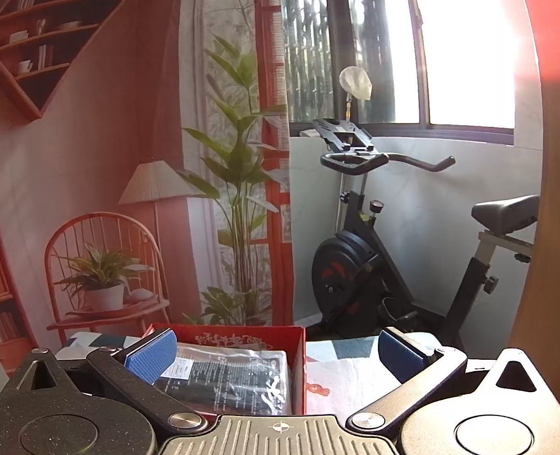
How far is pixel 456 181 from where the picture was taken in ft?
3.54

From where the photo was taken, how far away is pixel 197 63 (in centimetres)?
91.3

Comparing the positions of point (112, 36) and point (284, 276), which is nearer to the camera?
point (112, 36)

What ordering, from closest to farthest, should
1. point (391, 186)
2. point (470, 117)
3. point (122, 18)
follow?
point (122, 18) → point (470, 117) → point (391, 186)

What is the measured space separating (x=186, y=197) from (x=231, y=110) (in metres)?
0.33

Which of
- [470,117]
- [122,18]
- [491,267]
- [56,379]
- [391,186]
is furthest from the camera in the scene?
[391,186]

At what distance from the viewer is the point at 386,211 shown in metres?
1.48

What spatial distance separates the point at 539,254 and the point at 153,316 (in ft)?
3.69

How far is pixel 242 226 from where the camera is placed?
3.634ft

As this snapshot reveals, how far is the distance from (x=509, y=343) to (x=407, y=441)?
0.58 meters

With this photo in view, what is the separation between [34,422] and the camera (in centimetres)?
3.9

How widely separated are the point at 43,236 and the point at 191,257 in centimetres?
52.4

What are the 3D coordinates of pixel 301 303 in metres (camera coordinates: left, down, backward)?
(-0.116, 0.414, -1.657)

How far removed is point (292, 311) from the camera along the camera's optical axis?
1291 mm

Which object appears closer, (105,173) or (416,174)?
(105,173)

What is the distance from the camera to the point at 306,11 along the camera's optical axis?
1658 mm

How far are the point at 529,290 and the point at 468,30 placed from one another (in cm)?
125.0

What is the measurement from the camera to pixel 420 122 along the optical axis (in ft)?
4.41

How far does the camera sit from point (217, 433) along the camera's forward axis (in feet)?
0.17

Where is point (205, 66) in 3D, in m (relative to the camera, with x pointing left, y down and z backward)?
(0.245, -0.549, -0.928)

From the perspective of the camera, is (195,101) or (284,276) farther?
(284,276)

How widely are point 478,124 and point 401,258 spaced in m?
0.74

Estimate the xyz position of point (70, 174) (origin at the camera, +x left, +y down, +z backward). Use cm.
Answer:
(64.5, -17.8, -79.3)
